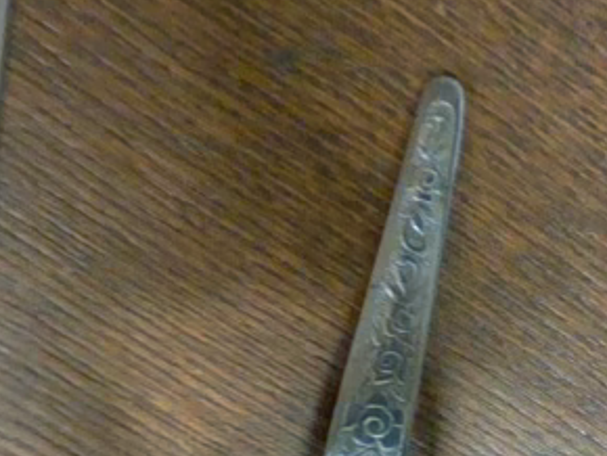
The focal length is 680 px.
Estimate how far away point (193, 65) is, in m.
0.091
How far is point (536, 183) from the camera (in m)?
0.096
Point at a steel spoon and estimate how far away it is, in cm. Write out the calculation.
Pixel: (381, 375)
Edges: (344, 378), (415, 398)
Size in pixels = √((415 − 344)² + (398 − 378)²) = 74 px
Actual size ≈ 1.1 cm
Depth = focal length × actual size / size in pixels = 680 × 1.1 / 74 = 10.1 cm
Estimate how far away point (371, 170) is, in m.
0.095
